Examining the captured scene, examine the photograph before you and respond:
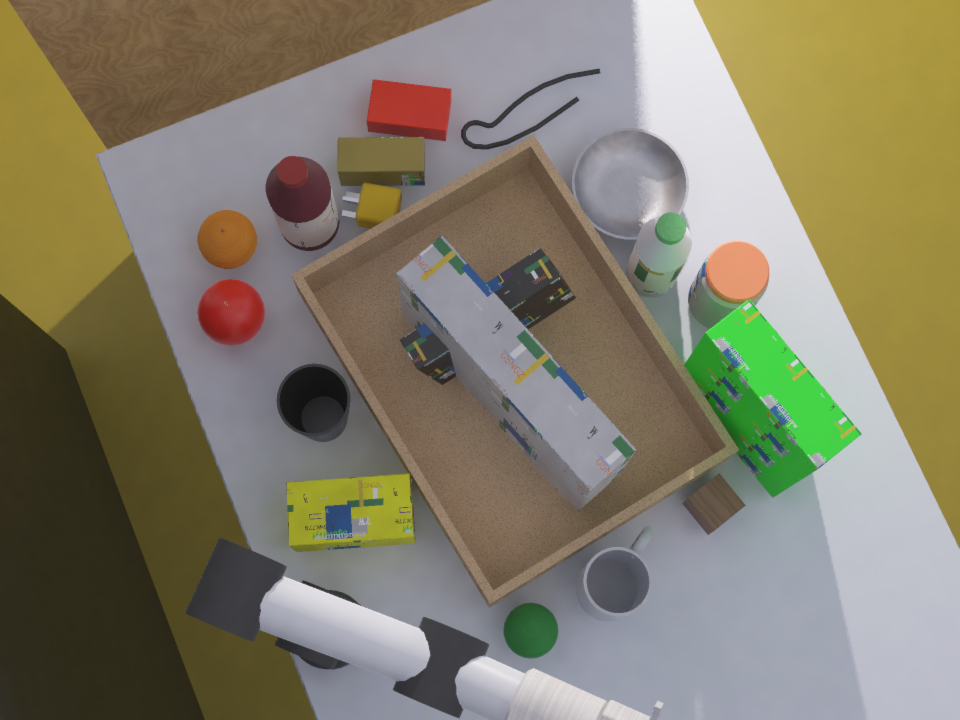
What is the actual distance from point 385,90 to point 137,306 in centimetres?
82.6

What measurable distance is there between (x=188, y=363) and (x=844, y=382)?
0.713 metres

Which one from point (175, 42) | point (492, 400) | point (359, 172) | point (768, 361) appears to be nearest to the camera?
point (768, 361)

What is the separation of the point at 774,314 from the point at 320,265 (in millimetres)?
498

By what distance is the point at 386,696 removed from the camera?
1.594 metres

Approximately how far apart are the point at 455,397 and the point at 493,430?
0.055 metres

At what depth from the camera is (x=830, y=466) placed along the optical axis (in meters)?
1.648

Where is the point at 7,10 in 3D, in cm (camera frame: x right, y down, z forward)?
(-76.2, -56.4, 247.6)

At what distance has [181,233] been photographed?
1697 millimetres

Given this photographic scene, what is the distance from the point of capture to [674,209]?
1.688 metres

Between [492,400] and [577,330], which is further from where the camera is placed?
[577,330]

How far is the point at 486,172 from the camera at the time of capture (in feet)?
5.374

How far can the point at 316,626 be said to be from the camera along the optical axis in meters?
1.249

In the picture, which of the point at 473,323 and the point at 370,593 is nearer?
the point at 473,323

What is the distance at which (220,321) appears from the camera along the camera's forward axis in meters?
1.612

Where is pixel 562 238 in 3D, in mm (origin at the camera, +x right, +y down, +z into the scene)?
(91, -134, 1696)

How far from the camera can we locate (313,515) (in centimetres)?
156.2

